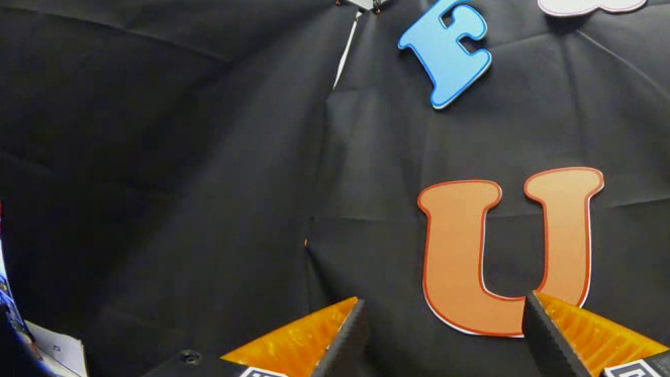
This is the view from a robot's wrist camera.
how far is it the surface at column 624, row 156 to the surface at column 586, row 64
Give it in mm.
196 mm
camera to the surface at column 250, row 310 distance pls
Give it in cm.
61.0 cm
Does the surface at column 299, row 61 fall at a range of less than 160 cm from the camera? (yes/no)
yes
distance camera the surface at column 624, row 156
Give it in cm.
29.2 cm
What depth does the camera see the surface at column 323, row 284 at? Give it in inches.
24.6 in
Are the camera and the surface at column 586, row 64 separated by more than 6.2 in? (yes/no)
yes
